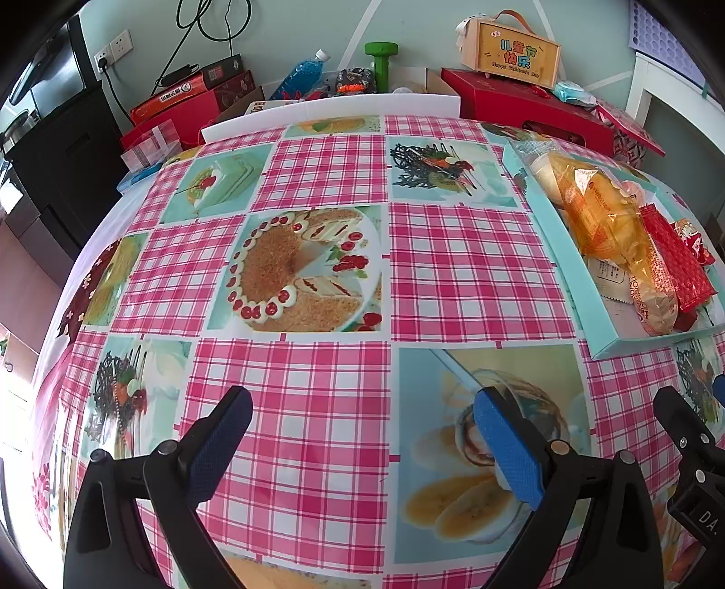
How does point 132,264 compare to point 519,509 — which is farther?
point 132,264

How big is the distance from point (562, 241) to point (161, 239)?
1.189ft

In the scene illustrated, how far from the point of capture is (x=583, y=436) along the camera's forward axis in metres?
0.110

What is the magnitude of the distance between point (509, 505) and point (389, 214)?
0.212m

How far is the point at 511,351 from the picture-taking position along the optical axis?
5.65 inches

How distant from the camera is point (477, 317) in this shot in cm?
15.7

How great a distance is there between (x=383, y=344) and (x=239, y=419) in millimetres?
87

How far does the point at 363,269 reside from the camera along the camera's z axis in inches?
7.16

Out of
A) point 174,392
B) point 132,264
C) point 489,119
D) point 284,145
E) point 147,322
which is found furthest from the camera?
point 489,119

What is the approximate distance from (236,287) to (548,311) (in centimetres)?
21.6

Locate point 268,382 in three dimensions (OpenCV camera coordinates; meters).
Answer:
(-0.052, 0.040, 0.147)

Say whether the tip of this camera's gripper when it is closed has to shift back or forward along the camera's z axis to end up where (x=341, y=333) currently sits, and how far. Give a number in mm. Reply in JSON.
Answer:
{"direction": "forward", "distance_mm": 29}

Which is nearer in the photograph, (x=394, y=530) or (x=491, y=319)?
(x=394, y=530)

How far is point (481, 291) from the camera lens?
0.167 m

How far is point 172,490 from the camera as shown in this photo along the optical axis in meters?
0.047

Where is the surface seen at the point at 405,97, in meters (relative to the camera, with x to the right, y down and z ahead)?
(0.062, -0.301, 0.302)

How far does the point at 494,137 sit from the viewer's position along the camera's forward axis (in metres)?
0.270

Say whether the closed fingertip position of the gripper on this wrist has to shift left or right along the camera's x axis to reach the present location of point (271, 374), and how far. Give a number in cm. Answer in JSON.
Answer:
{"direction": "left", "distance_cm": 5.1}

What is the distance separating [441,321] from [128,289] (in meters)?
0.279

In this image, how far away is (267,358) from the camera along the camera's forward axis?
0.507ft

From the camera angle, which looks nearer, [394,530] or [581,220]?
[394,530]

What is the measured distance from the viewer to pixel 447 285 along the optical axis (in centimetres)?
17.1

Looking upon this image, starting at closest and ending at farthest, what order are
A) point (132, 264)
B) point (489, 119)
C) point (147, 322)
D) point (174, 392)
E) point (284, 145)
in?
point (174, 392) < point (147, 322) < point (132, 264) < point (284, 145) < point (489, 119)

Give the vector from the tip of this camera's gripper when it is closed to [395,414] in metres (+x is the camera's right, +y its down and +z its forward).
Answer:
(0.017, 0.017, 0.002)

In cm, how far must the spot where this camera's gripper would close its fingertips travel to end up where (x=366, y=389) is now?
1.2

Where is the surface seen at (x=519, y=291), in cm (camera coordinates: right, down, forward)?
(10.6, -1.4, 16.4)

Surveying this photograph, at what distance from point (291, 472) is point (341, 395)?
0.049m
